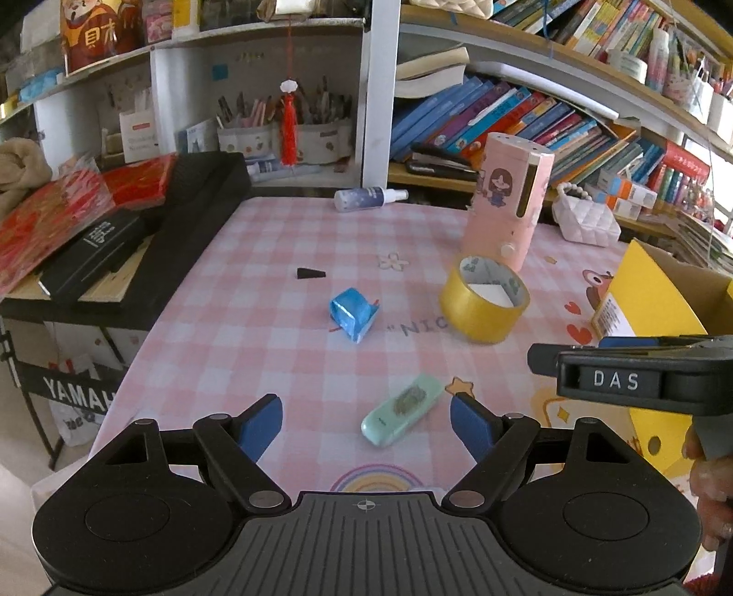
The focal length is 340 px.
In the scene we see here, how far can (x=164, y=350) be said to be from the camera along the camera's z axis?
0.278m

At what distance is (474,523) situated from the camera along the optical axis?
5.2 cm

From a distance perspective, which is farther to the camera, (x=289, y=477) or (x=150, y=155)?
(x=150, y=155)

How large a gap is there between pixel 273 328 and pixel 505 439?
0.859ft

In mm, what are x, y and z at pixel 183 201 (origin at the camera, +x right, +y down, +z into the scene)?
(-260, -162, 412)

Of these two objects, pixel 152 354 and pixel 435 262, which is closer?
pixel 152 354

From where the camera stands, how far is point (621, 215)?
0.553m

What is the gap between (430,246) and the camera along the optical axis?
1.451 feet

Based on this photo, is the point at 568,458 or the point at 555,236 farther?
the point at 555,236

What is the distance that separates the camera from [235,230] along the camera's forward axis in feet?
1.464

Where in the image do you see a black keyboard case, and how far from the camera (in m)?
(95, 252), 0.307 m

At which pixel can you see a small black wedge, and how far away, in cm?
(312, 274), 37.2 cm

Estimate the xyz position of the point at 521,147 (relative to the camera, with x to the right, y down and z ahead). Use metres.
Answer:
(0.160, -0.176, 0.301)

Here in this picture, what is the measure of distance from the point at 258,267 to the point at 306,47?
578 millimetres

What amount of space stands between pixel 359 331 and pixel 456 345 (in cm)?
9.2

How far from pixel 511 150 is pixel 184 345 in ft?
1.243

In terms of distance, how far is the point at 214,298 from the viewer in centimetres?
33.7

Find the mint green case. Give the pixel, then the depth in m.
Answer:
(402, 409), 0.234 m

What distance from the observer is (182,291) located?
1.125 feet

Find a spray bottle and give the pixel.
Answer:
(369, 198)

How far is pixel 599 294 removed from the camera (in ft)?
1.307

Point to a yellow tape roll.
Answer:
[484,299]

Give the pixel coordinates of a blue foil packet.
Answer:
(353, 314)
